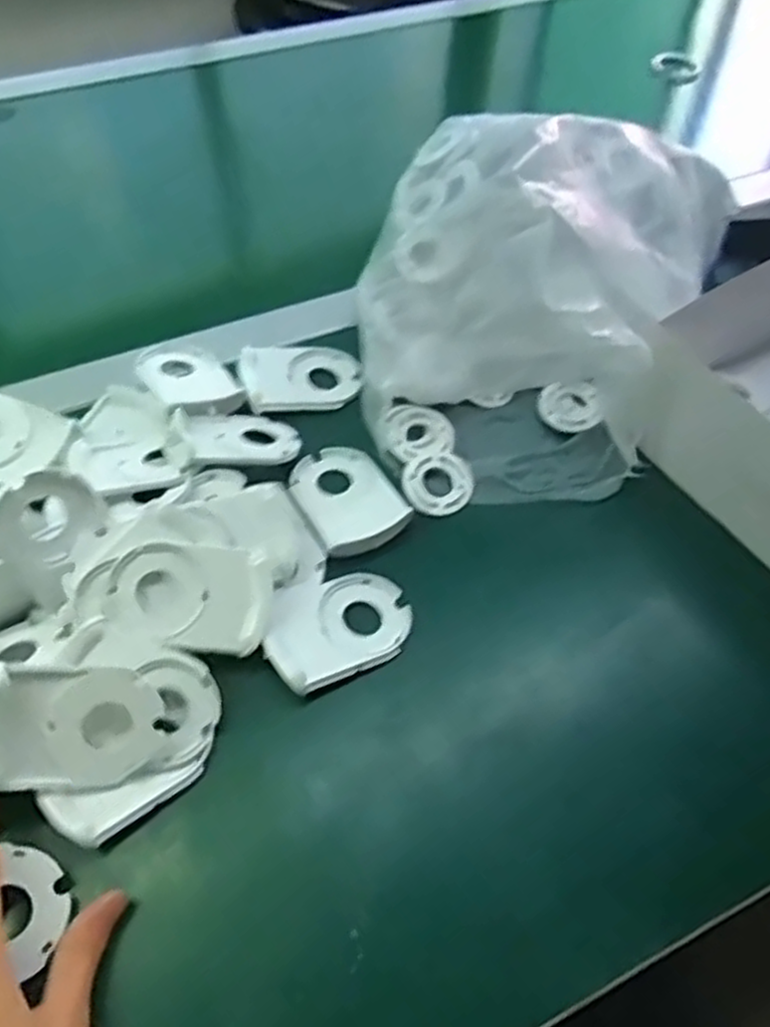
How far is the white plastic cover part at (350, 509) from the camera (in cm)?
49.4
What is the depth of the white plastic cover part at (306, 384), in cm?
54.8
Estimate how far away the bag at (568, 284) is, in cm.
53.4
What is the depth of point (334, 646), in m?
0.429
